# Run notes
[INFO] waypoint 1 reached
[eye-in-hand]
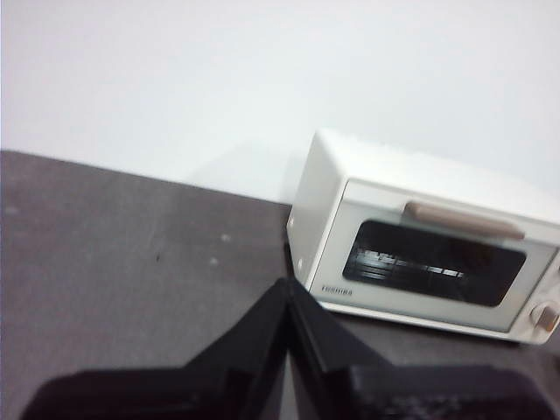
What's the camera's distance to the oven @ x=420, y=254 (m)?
0.484

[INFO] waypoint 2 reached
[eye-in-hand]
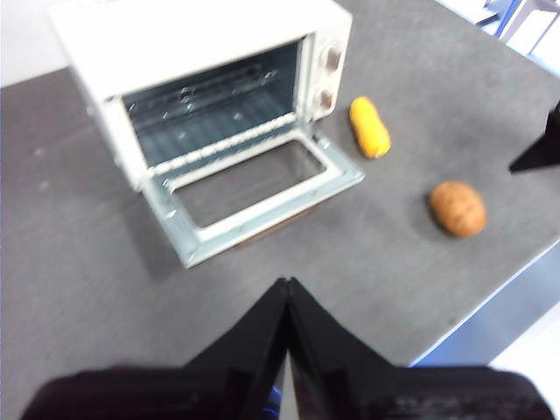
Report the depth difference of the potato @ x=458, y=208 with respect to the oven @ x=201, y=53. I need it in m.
0.098

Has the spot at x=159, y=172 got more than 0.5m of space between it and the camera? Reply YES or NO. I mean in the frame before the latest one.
YES.

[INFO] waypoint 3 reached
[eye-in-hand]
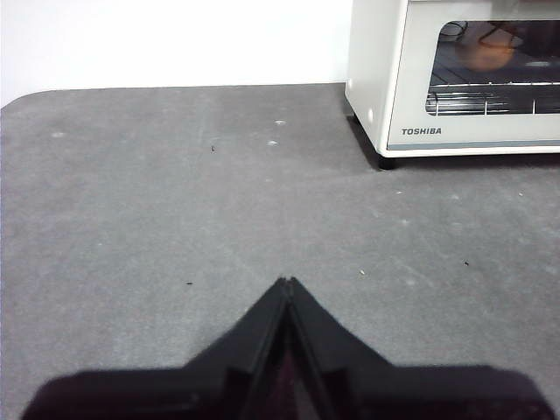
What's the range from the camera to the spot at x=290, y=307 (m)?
0.107

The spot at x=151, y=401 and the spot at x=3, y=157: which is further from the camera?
spot at x=3, y=157

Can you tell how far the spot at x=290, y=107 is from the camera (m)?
0.633

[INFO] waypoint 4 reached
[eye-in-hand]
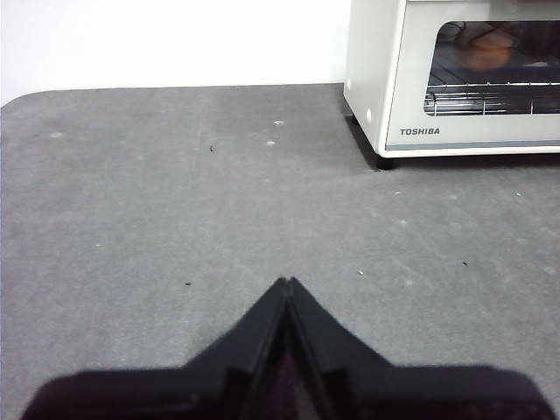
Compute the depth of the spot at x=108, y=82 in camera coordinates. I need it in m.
0.710

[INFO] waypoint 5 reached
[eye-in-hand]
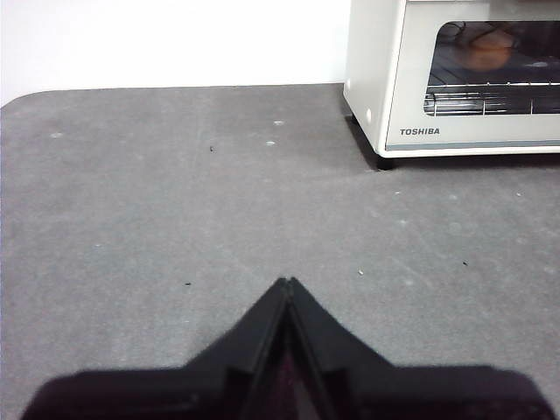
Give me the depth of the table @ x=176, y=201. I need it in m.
0.398

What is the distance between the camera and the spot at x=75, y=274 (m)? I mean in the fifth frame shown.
0.310

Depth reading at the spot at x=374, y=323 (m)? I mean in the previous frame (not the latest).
0.270

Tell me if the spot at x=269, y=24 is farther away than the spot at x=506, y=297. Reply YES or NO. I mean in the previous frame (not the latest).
YES.

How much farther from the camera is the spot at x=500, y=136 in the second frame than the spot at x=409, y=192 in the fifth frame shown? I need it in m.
0.314

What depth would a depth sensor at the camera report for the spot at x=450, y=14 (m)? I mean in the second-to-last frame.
0.349

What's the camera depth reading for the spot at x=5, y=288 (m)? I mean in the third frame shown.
0.298

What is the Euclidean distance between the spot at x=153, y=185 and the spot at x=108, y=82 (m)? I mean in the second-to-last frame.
0.390

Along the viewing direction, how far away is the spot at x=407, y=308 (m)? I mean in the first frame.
0.519

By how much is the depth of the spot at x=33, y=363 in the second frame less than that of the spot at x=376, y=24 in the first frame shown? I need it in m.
0.233

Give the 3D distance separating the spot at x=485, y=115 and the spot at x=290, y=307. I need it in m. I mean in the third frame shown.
0.380

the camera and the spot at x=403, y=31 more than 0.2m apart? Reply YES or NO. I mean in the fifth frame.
YES.

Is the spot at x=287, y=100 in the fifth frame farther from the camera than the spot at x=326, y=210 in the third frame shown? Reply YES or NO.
YES.

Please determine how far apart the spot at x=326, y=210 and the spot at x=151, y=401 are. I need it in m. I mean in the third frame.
0.339

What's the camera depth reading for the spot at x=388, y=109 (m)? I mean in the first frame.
0.768

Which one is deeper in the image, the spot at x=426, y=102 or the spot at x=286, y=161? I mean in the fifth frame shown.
spot at x=286, y=161

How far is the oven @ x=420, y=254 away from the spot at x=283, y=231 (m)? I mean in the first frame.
0.294

